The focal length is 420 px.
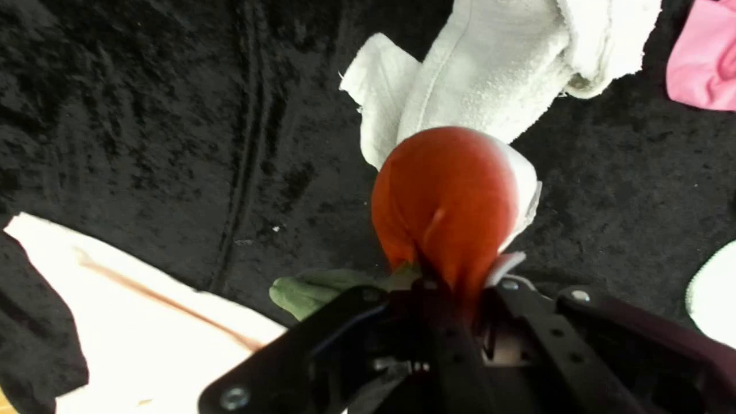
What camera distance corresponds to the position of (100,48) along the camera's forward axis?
313 mm

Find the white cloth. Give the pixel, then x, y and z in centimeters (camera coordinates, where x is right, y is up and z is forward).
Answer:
(477, 74), at (6.8, 8.5, 26.4)

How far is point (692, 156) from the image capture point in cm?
31.8

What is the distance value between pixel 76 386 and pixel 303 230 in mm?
268

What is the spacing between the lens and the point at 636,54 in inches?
10.61

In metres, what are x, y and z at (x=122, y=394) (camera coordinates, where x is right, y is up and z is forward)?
(-0.212, -0.159, 0.362)

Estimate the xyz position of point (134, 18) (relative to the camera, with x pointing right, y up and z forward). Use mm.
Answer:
(-170, 138, 306)

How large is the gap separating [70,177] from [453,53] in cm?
31.4

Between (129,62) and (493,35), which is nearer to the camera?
(493,35)

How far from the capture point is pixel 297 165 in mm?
332

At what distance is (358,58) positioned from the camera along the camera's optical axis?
0.30 m

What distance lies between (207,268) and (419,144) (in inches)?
10.64

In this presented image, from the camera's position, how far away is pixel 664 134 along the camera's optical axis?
1.029 ft

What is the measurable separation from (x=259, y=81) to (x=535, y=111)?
0.20 m

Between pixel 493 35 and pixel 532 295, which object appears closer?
pixel 532 295

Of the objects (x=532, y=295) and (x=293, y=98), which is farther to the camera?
(x=293, y=98)

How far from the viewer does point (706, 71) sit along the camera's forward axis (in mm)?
286

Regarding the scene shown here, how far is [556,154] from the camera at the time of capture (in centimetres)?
32.2
